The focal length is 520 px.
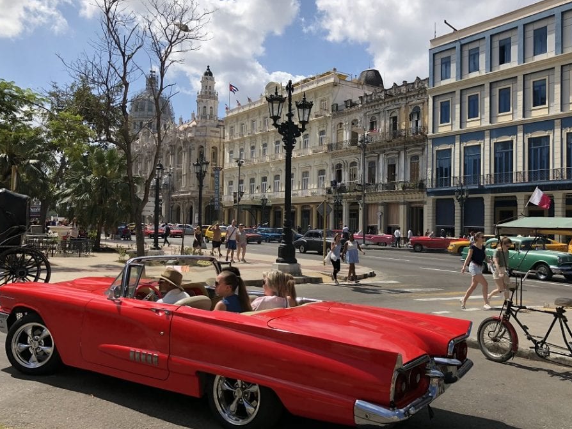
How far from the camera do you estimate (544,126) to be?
34.6m

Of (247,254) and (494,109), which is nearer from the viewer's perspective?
(247,254)

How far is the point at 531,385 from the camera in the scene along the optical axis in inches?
221

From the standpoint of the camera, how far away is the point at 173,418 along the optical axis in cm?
422

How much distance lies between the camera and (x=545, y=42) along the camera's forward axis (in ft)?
114

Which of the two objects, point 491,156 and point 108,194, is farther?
point 491,156

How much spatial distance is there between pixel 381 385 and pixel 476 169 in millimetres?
38701

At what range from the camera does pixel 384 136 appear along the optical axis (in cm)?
4724

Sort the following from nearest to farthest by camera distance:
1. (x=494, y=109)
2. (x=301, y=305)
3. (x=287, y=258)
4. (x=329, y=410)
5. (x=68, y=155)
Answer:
(x=329, y=410)
(x=301, y=305)
(x=287, y=258)
(x=68, y=155)
(x=494, y=109)

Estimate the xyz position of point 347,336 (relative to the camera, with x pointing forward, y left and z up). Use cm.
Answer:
(356, -42, -84)

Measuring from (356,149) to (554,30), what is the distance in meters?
20.7

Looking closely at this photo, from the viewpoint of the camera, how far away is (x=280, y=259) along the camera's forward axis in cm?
1596

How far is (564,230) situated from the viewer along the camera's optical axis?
20.6ft

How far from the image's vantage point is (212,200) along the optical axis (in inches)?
2725

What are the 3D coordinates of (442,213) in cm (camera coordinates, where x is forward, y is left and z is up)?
(4141, -1265, 5)

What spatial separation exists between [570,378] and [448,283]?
1083 cm

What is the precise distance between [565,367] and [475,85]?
36202 mm

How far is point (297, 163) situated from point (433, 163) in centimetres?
1976

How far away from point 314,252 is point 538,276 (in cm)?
1631

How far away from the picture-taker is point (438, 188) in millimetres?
41477

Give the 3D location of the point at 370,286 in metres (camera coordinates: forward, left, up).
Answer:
(15.23, -2.51, -2.14)

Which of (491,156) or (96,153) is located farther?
(491,156)

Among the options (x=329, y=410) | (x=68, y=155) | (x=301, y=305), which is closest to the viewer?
(x=329, y=410)
